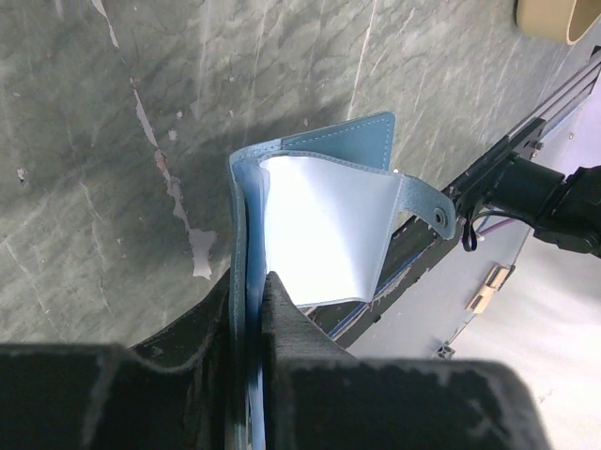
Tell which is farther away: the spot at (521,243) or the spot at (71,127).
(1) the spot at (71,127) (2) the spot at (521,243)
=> (2)
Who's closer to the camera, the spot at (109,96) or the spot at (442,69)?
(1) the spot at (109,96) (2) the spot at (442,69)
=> (1)
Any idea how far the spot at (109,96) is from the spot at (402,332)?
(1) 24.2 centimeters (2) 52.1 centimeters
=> (2)
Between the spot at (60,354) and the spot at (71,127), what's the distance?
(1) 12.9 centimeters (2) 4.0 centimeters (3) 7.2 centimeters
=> (1)
